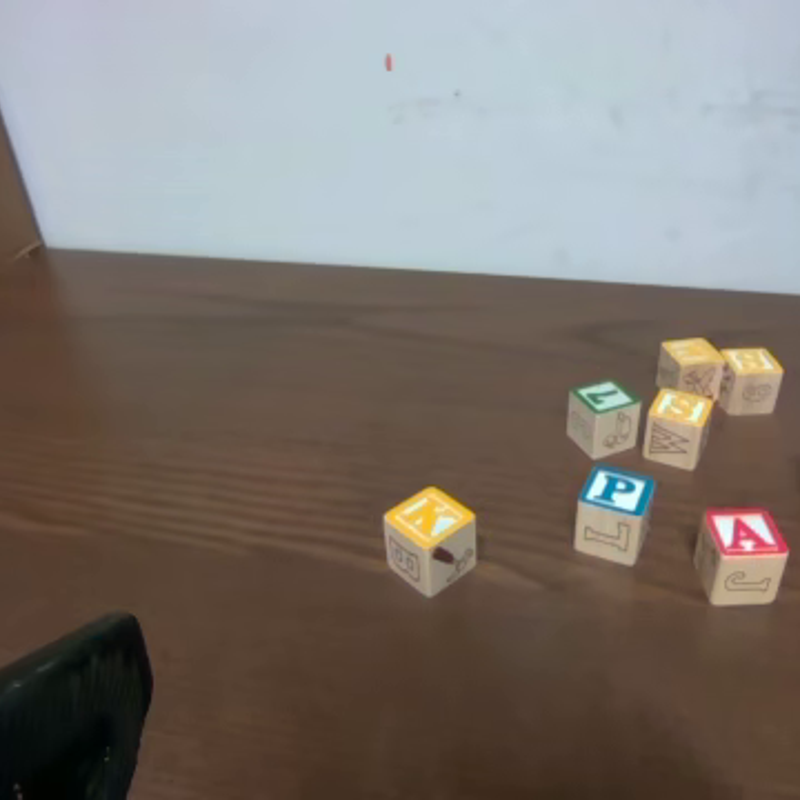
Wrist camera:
required jaw opening for the blue-lettered cube at column 614, row 501: 0.030 m.
depth to the blue-lettered cube at column 614, row 501: 0.326 m.
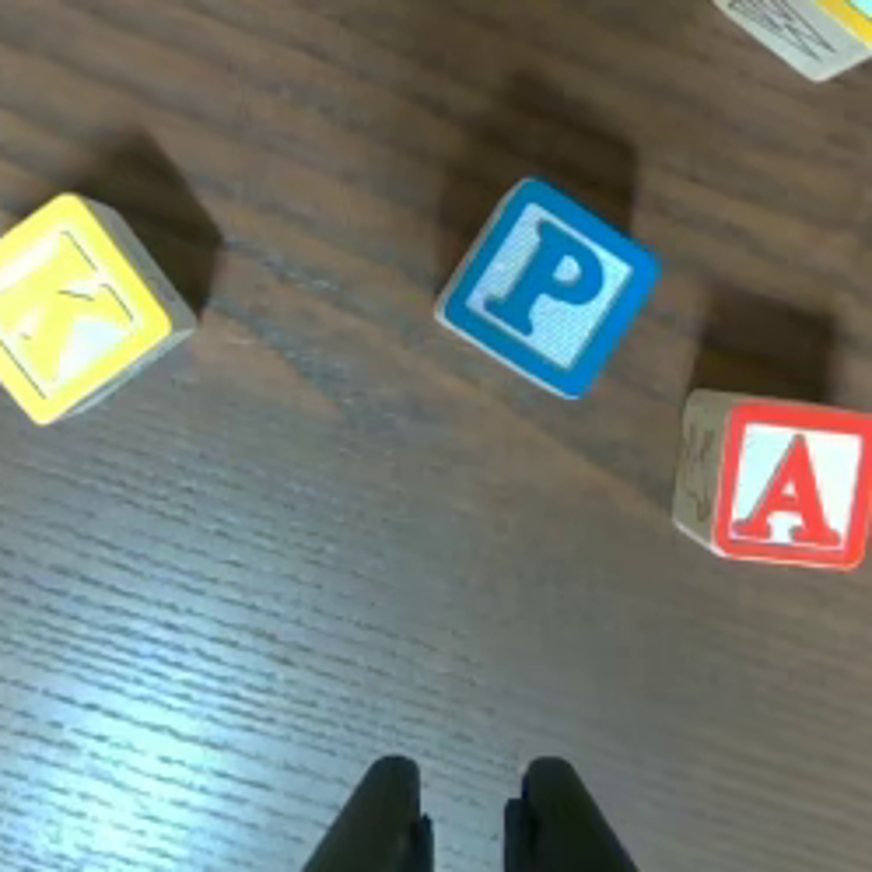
depth to the blue-lettered cube at column 558, row 278: 0.203 m.
